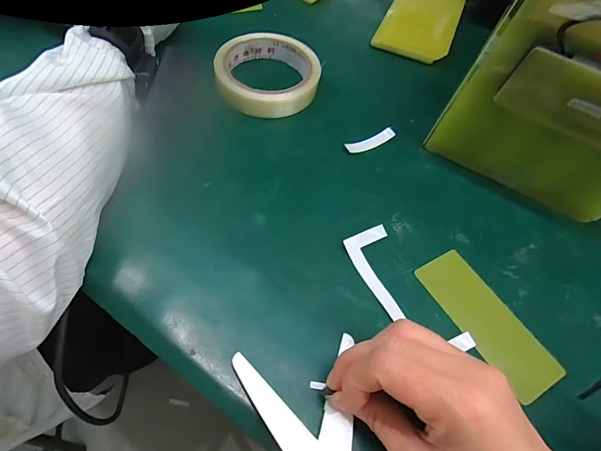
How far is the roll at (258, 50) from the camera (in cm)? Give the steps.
Opposite edges: (214, 73), (321, 73)
Actual size ≈ 10.2 cm
Size in the image = 321 - 214 = 107 px
Focal length ≈ 360 px
Depth = focal length · actual size / size in the image = 360 · 10.2 / 107 = 34.3 cm
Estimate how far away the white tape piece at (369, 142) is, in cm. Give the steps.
Opposite edges: (346, 151), (395, 132)
Actual size ≈ 4.6 cm
Size in the image = √((395 - 346)² + (151 - 132)²) = 53 px
Depth = focal length · actual size / size in the image = 360 · 4.6 / 53 = 31.2 cm
